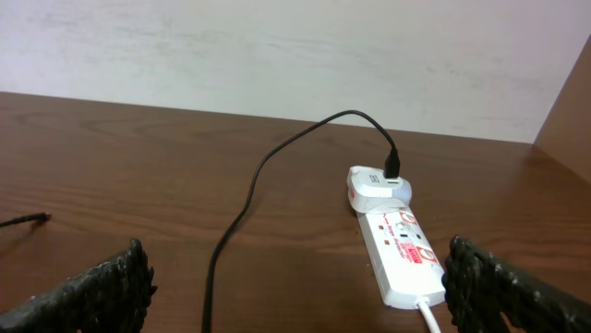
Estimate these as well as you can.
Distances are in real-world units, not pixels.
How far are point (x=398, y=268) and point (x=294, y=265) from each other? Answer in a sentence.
They're about 0.10 metres apart.
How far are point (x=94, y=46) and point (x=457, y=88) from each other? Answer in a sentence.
They're about 0.71 metres apart.
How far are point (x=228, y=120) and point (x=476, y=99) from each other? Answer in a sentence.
They're about 0.51 metres apart.
